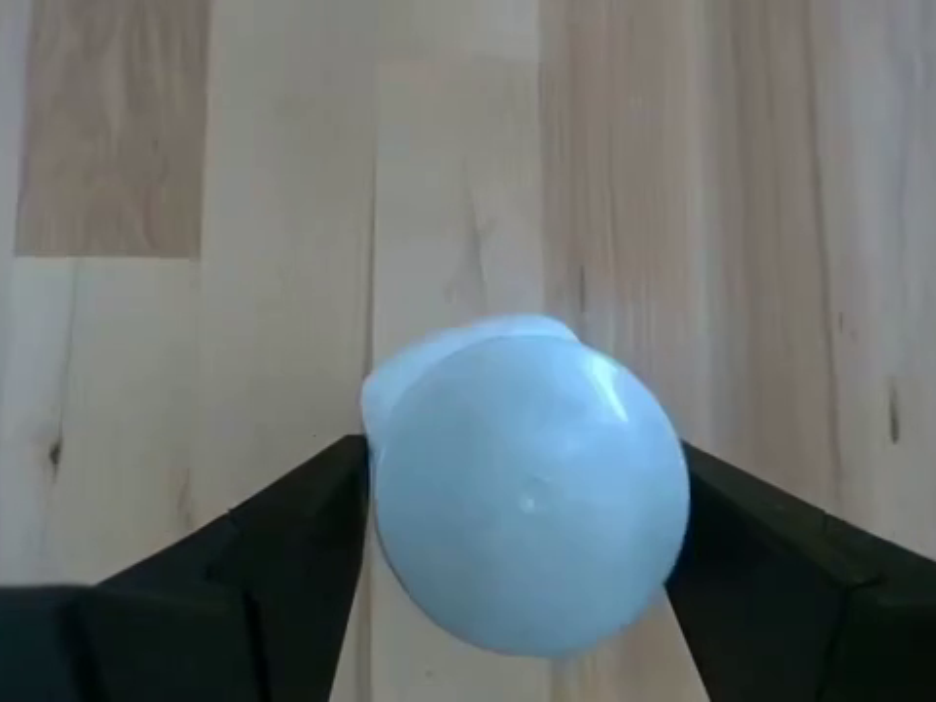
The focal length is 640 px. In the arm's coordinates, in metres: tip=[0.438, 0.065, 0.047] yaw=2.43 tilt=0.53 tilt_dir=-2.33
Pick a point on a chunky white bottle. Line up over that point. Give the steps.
Chunky white bottle: pixel (529, 478)
Spot straight below the gripper: (509, 464)
Offset right in the image ≈ -0.002 m
Offset up in the image ≈ -0.001 m
Image right, in the arm's axes = (cos(yaw), sin(yaw)) = (cos(2.43), sin(2.43)) = (-0.757, 0.653)
Image up, in the arm's axes = (-sin(yaw), cos(yaw)) = (-0.653, -0.757)
Move = offset right · image right + offset up · image up = -0.002 · (-0.757, 0.653) + (-0.001) · (-0.653, -0.757) = (0.002, -0.001) m
New position = tip + move = (0.438, 0.065) + (0.002, -0.001) = (0.440, 0.064) m
Length of the move = √(0.002² + (-0.001)²) = 0.002 m
Lined up before the move (within 0.02 m)? 0.002 < 0.02, so yes
